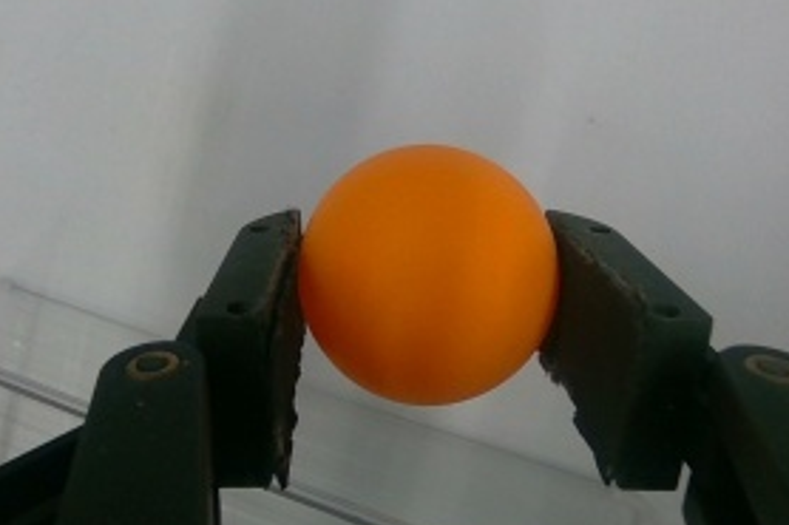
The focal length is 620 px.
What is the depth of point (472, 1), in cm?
19.4
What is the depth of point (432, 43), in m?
0.197
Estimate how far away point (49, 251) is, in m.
0.233
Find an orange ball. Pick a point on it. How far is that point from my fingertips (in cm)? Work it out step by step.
Where the fingertips would meet: pixel (424, 256), depth ≈ 11.2 cm
Orange ball: pixel (429, 251), depth ≈ 7.3 cm
Ahead = object depth - fingertip depth = 7.3 - 11.2 = -3.9 cm
Right of the fingertips ≈ -0.3 cm
Down from the fingertips ≈ -0.3 cm
Total distance = √(ahead² + right² + down²) = √((-3.9)² + (-0.3)² + (-0.3)²) = 3.9 cm
